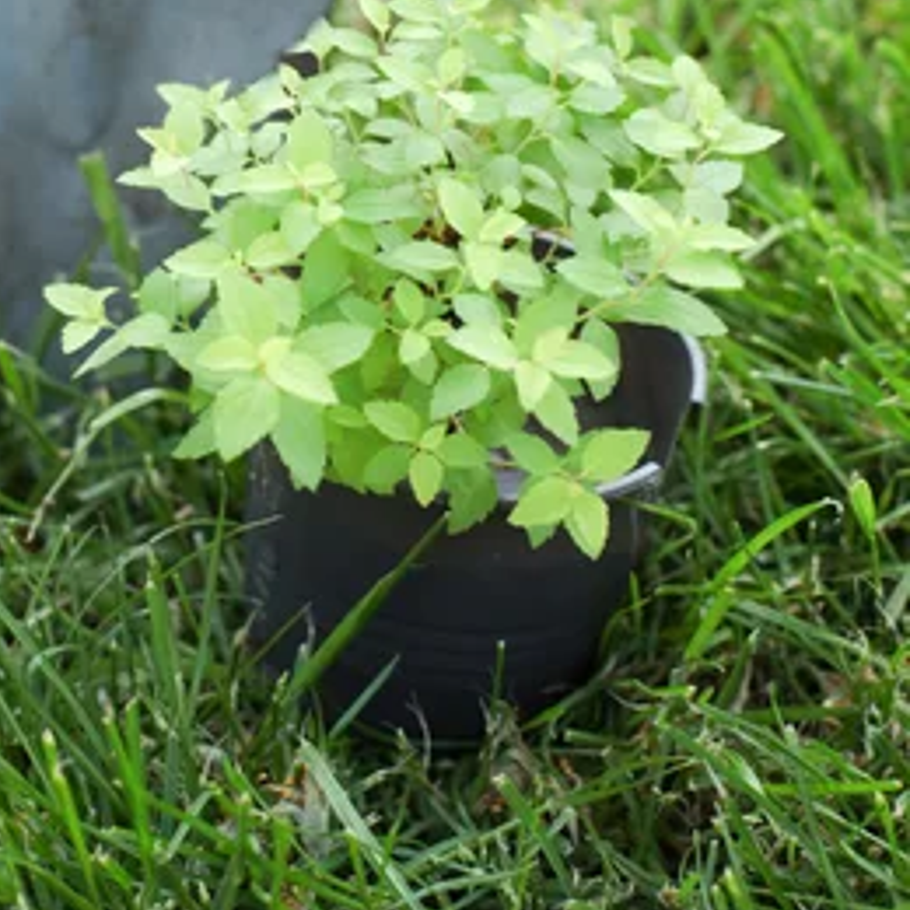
[request] How far does the camera sit from the trowel metal blade located at x=33, y=75 (millimeters)?
[reply] 653 millimeters
[request] Note to self: check how much farther pixel x=159, y=54 is from the camera than pixel x=631, y=239. Use millimeters.
[reply] 112 millimeters
[request] I'd like the distance from the camera to the black plastic pot located at x=460, y=579. Use millimeters.
[reply] 547 millimeters
[request] Give an estimate of the distance between the black plastic pot located at x=460, y=579 and the potted plant located at x=449, y=306. Use millimeters.
[reply] 44 millimeters
[request] How far are the trowel metal blade located at x=33, y=75 and pixel x=516, y=348 from each other (millimeters)?
[reply] 164 millimeters
[request] Depth to the potted plant located at x=449, y=306, please. Use millimeters.
[reply] 551 millimeters
[request] So how far away from us is pixel x=586, y=712 in this picture (millimeters)?
[reply] 574 millimeters
[request] What's the distance to pixel x=516, y=348 from the camera position (millimeters)?
[reply] 516 millimeters
